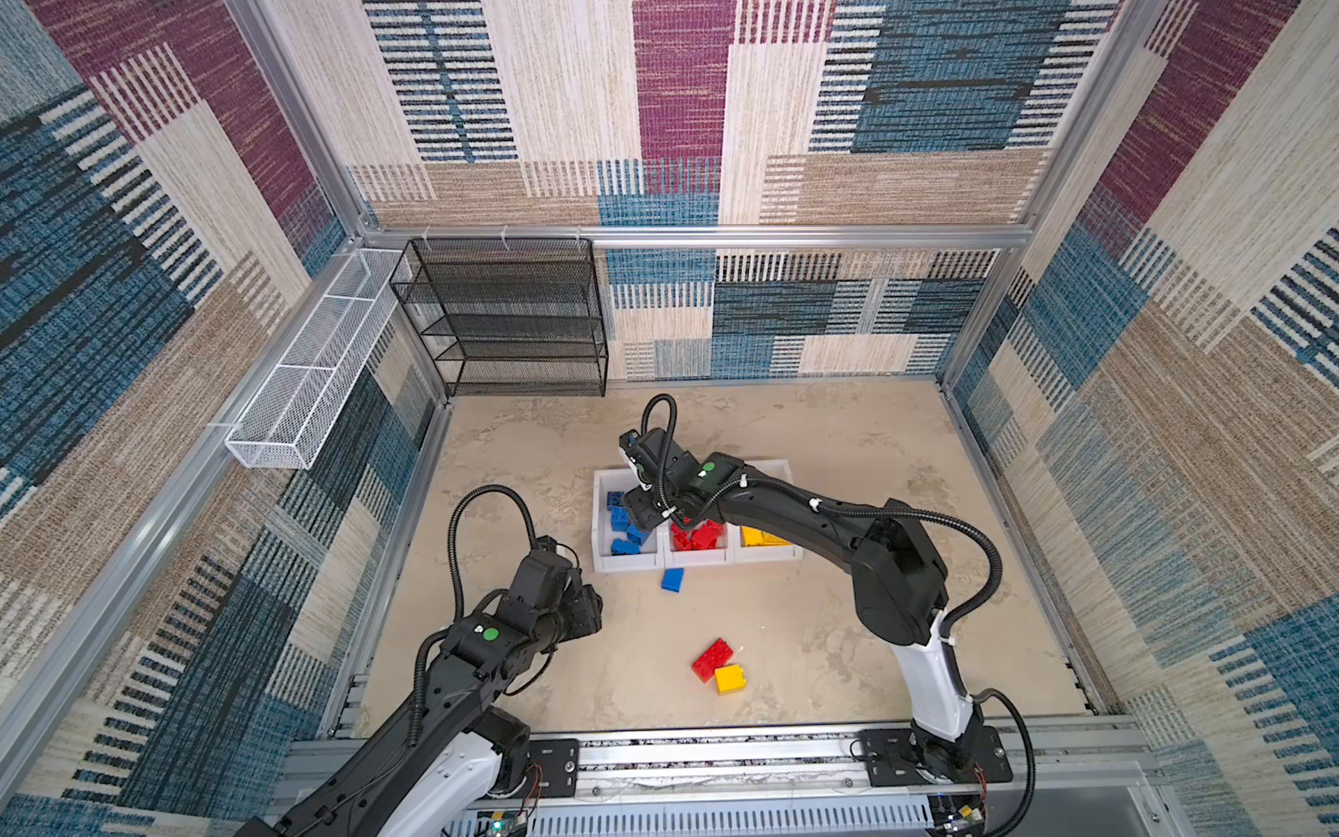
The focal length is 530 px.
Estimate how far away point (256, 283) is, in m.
0.729
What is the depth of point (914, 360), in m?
1.237
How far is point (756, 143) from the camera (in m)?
0.853
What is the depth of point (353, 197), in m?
0.896
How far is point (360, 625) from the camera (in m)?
0.941
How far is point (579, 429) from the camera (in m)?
1.160
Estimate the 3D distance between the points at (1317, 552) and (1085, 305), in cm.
44.6
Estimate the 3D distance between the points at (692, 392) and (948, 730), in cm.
79.0
